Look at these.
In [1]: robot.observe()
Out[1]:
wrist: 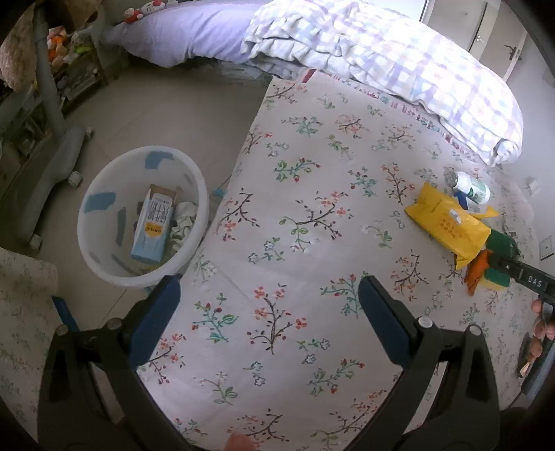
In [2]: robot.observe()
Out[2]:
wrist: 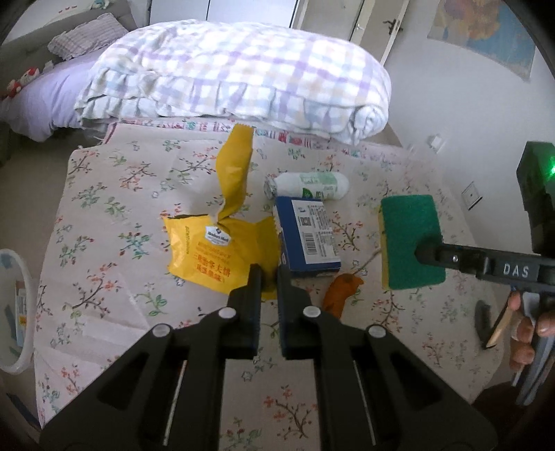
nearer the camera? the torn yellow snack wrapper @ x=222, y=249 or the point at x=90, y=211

The torn yellow snack wrapper @ x=222, y=249.

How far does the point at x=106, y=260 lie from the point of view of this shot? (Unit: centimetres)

17.2 cm.

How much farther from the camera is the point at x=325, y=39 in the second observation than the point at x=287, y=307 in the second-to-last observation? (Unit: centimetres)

11.6 cm.

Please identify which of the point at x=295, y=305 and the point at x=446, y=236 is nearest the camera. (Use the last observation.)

The point at x=295, y=305.

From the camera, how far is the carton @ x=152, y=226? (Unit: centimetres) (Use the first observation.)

28.3 cm.

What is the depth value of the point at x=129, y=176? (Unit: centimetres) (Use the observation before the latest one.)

26.9 cm.

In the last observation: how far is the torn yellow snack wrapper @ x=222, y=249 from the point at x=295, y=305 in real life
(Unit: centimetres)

6.9 cm.

